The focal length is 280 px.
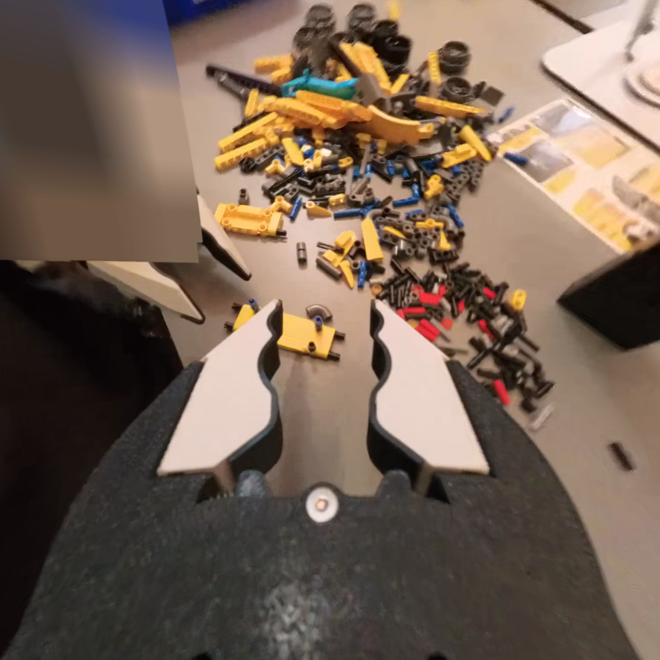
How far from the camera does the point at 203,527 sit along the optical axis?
0.049 m

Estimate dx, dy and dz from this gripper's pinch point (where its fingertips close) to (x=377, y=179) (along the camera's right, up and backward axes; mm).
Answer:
(45, 128, -111)

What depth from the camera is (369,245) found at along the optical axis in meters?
0.226

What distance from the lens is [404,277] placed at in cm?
22.0

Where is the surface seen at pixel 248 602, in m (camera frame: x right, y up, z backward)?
(-0.012, -0.040, -0.041)

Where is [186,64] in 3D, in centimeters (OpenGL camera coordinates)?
(-16.8, 31.2, -32.4)

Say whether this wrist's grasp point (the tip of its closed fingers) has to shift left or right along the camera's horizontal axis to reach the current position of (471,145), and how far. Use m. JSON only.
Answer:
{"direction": "right", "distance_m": 0.136}

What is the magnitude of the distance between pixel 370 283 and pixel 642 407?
8.04 inches

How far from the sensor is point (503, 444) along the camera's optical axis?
0.067 meters

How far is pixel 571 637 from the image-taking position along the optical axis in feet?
0.125

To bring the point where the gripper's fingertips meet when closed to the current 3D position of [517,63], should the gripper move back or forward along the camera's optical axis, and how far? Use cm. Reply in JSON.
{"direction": "forward", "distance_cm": 17.5}

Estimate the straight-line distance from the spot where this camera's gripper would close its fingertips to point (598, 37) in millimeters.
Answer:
510

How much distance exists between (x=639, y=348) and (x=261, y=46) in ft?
1.617

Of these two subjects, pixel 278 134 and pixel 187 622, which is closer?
pixel 187 622

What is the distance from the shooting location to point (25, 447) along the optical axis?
156mm

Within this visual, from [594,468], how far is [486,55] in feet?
1.462

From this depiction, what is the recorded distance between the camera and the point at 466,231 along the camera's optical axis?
242mm

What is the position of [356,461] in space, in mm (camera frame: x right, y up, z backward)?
(17, -84, -177)

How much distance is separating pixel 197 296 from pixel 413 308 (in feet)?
0.554

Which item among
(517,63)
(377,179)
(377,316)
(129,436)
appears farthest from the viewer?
(517,63)

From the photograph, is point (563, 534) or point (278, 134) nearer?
point (563, 534)

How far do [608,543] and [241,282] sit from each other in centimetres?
29.0

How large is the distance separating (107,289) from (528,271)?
0.339 metres

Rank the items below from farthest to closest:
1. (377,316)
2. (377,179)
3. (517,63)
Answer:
(517,63), (377,179), (377,316)

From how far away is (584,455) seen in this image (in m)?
0.177

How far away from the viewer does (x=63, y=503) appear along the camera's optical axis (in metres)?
0.162

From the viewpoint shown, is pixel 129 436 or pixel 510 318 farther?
pixel 510 318
